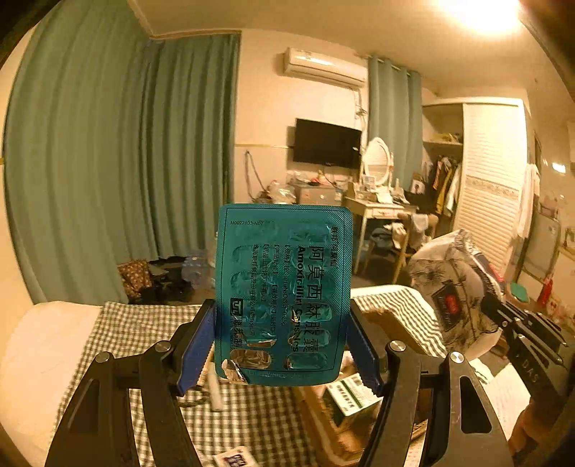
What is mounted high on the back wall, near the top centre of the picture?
A white air conditioner
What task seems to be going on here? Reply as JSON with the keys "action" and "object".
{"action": "holding up or moving", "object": "teal blister pack"}
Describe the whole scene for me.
A black gripper holds a teal blister pack with Chinese and English print above a checked cloth, with an open cardboard box beside it. On the right, another dark gripper holds a clear, crinkled plastic bag. Behind them is a room with long green curtains, a wall-mounted screen, a white dressing table with an oval mirror, and an open wardrobe.
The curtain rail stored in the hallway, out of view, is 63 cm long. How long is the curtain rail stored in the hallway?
63 cm
Let's figure out how wide the teal blister pack at (284,287) is. Use millimetres.
I'd say 65 mm.
